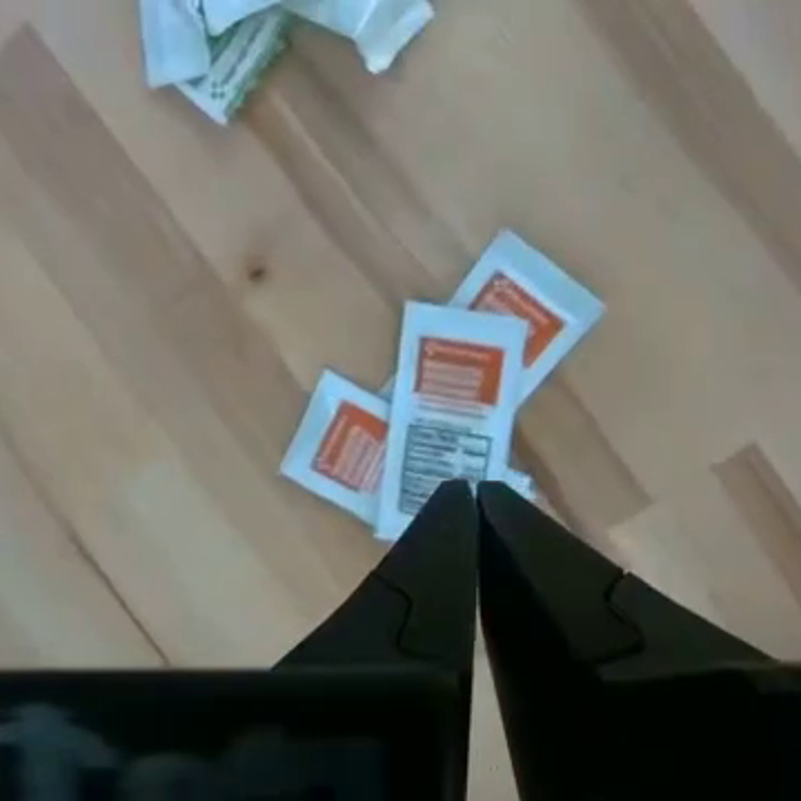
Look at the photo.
Question: Assess: is the orange-red label seen at [459, 366] too wide for a finger spread of 0.93 cm?
Answer: yes

Question: Looking through the camera, how would the orange label seen at [503, 299] have to move, left/right, up/down and forward/back, to end up at the orange-red label seen at [459, 366]? Measure in centimeters.
Answer: left by 1.1, down by 1.6, forward by 0.5

